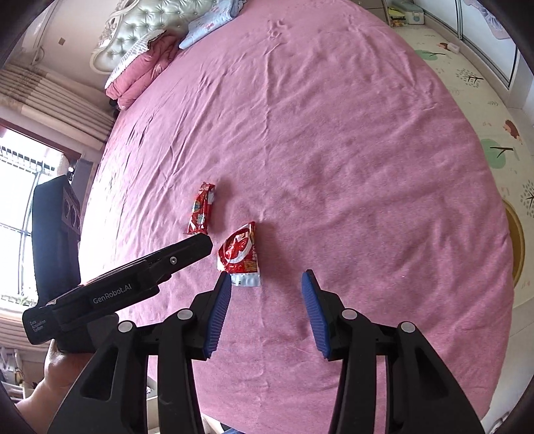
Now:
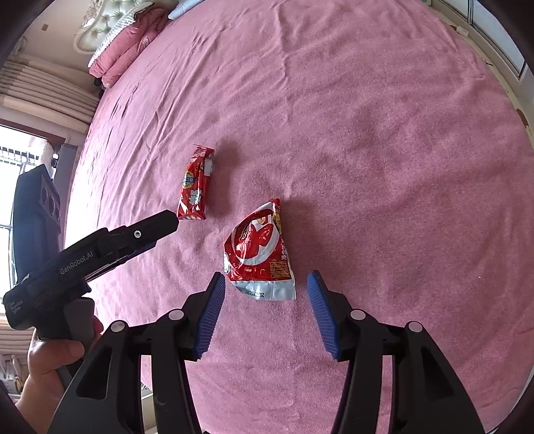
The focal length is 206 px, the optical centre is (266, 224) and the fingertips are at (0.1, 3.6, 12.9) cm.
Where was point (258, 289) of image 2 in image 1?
[237, 279]
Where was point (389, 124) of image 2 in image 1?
[333, 166]
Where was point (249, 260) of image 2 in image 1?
[232, 260]
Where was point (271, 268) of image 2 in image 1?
[245, 265]
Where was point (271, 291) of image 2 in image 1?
[245, 280]
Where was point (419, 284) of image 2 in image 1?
[348, 280]
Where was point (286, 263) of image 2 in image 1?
[255, 262]
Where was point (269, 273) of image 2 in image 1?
[244, 268]
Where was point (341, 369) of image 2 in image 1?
[296, 342]
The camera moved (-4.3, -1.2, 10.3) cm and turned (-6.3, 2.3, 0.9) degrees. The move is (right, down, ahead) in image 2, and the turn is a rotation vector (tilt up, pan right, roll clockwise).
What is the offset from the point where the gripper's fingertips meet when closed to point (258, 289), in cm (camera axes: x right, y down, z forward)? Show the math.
In image 1: (237, 279)
Lens distortion: small
With the camera's turn undone = (237, 279) rotated by (6.3, -2.3, -0.9) degrees = (230, 256)
Disparity in y = 256 − 289 = -33 px
Pixels from centre = 256 − 224 = 32 px
Depth = (focal length × move down − pixels from centre × move ahead) / disparity = (206 × (-1.2) − 32 × 10.3) / (-33) = (-247.2 − 329.6) / (-33) = -576.8 / (-33) = 17.5 cm
Right of the camera ≈ -0.7 cm
Down from the camera ≈ 5.8 cm
From the fingertips = (right, down, depth) − fingertips = (-0.7, 5.8, 17.5) − (0.1, 3.6, 12.9) = (-0.8, 2.2, 4.6) cm
Between the fingers? no
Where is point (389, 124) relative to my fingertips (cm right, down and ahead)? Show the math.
In image 1: (333, 166)
Lens distortion: too large to triangulate
Depth ≈ 16.4 cm
Right of the camera ≈ 12.7 cm
Down from the camera ≈ -10.2 cm
From the fingertips = (right, down, depth) − fingertips = (12.7, -10.2, 16.4) − (0.1, 3.6, 12.9) = (12.6, -13.8, 3.5) cm
Between the fingers? no
